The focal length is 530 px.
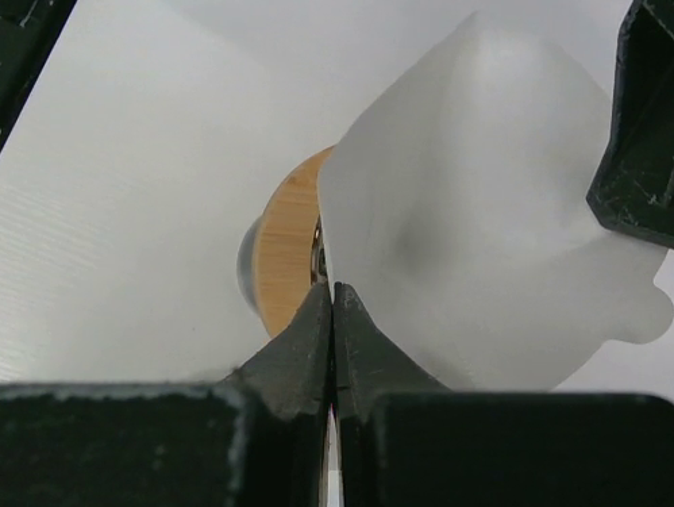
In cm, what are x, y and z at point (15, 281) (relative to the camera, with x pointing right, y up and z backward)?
(-19.1, -1.7, -31.1)

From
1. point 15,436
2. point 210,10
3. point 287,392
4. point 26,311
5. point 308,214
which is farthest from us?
point 210,10

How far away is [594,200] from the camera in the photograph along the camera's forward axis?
0.15 meters

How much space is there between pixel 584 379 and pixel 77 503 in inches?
19.91

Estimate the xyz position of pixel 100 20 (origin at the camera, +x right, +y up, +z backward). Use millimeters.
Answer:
(-151, 148, -329)

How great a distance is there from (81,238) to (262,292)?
0.16 m

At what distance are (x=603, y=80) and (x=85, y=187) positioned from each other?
449 mm

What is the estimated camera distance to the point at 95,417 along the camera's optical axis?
0.111 feet

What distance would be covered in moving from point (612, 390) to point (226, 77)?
0.43 meters

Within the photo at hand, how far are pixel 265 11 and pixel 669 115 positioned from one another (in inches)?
12.39

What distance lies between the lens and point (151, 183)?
1.113ft

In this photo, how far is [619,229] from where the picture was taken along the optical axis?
142mm

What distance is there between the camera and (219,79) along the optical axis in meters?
0.35

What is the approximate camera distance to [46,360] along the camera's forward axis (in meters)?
0.32

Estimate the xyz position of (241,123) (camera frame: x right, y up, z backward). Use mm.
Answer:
(-66, 89, -361)

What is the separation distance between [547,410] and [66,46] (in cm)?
36.8

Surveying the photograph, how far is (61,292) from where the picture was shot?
12.59 inches

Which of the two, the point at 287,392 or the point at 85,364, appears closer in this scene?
the point at 287,392

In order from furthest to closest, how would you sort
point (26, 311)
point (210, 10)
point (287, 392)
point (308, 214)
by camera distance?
point (210, 10), point (26, 311), point (308, 214), point (287, 392)

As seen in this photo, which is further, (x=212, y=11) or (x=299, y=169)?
(x=212, y=11)

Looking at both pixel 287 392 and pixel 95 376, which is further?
pixel 95 376

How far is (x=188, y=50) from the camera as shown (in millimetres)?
348

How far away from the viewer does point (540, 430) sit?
0.03 meters
